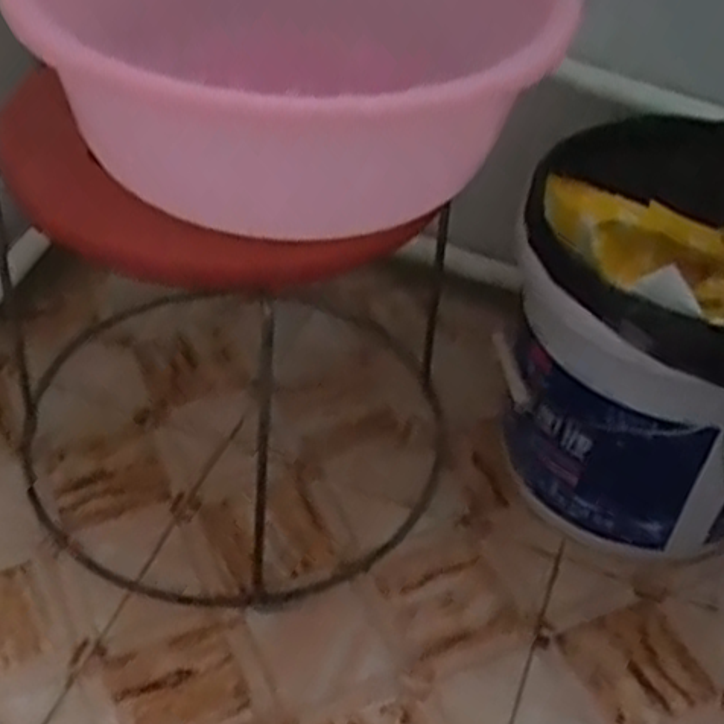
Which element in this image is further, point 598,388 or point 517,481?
point 517,481

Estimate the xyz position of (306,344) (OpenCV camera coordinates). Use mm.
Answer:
(-53, -16, 960)

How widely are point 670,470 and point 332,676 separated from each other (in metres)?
0.288

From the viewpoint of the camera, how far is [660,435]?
0.698 meters

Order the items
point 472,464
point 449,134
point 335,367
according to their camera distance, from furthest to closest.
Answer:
point 335,367, point 472,464, point 449,134

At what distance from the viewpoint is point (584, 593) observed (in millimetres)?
823

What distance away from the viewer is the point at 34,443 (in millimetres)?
857

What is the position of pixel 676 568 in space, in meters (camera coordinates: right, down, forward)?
(0.245, 0.161, 0.794)

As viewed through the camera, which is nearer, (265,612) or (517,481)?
(265,612)

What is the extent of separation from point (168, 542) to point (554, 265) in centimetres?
36.5

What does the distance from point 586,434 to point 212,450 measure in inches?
12.38

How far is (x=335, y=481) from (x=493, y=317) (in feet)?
0.790

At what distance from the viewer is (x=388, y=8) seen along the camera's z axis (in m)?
0.736

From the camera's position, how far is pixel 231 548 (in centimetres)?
80.1

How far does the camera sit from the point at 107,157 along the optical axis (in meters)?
0.586

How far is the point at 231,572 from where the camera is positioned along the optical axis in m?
0.784

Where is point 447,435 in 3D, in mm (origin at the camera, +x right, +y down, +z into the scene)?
(74, 64, 876)

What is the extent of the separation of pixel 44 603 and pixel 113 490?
0.125 m

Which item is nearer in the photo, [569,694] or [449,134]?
[449,134]

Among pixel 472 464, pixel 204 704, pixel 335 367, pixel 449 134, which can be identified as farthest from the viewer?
pixel 335 367

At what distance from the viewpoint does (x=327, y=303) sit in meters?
0.968

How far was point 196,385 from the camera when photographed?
91.9cm

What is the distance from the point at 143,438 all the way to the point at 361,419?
0.188 meters
